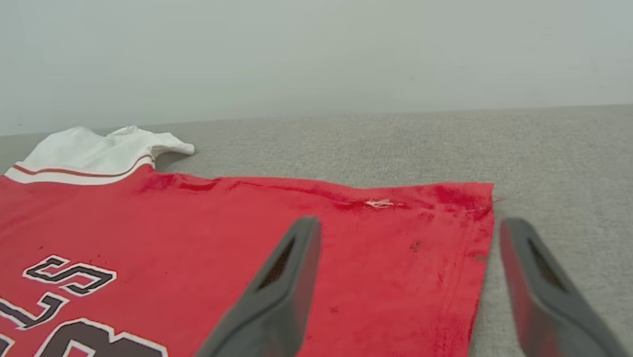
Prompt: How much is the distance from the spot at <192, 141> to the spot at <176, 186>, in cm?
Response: 10.4

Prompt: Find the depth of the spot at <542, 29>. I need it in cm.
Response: 52.3

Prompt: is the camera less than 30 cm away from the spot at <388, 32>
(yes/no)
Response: No

